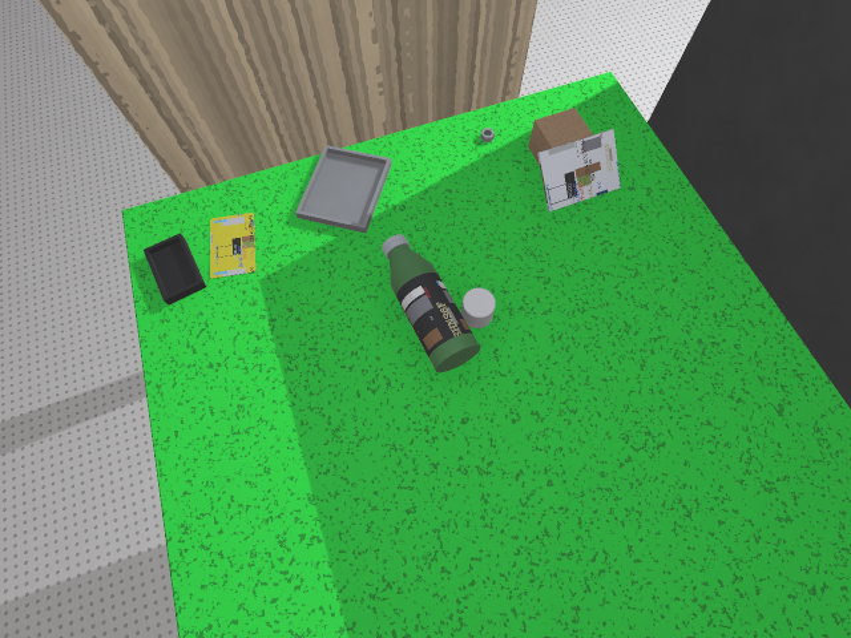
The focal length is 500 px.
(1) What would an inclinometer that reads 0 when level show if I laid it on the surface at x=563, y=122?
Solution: ~0 deg.
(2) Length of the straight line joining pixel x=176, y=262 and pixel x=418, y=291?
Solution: ~11.9in.
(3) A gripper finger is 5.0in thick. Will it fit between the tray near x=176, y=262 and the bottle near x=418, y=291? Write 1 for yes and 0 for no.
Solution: 1
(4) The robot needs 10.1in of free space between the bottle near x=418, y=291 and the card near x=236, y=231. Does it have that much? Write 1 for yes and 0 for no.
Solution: 0
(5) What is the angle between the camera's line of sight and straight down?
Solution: ~23 deg.
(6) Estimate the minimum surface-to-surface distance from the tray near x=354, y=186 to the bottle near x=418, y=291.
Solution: ~1.8in.
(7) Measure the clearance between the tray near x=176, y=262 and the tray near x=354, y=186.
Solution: ~5.2in.
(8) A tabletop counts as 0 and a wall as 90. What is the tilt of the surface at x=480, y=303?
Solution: ~0 deg.
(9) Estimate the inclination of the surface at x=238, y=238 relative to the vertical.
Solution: ~90 deg.
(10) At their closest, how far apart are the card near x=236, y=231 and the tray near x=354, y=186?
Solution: ~2.1in.
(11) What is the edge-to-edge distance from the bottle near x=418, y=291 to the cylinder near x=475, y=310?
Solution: ~0.2in.
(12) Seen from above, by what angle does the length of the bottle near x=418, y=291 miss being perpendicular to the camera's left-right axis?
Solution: ~24 deg.
